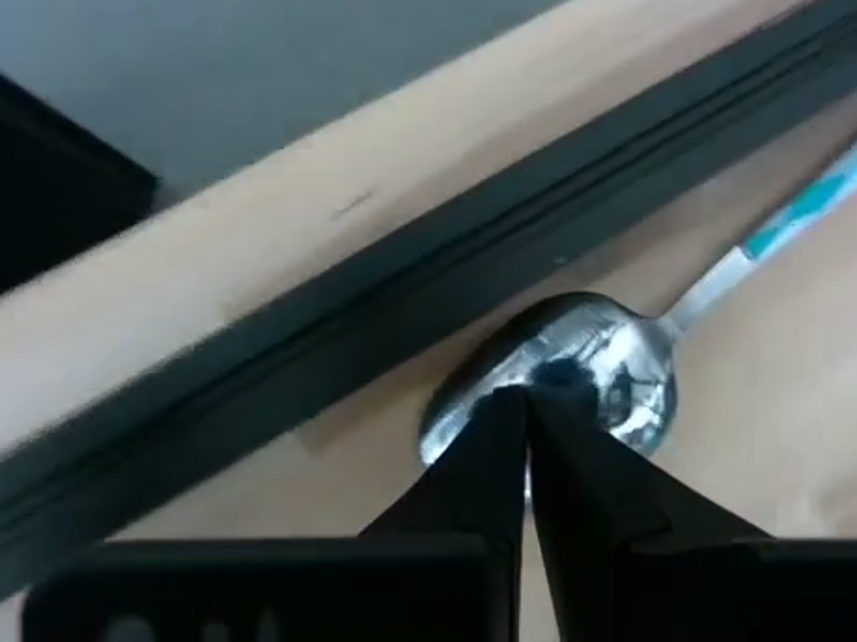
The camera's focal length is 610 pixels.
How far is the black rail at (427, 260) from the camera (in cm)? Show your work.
True size ≈ 1.7 cm
Endpoints: (407, 226), (464, 322)
Size in the image = √((464 - 407)² + (322 - 226)²) = 112 px
Depth = focal length × true size / size in the image = 610 × 1.7 / 112 = 9.3 cm
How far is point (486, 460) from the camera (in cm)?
7.6
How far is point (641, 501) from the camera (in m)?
0.065
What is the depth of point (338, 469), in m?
0.100
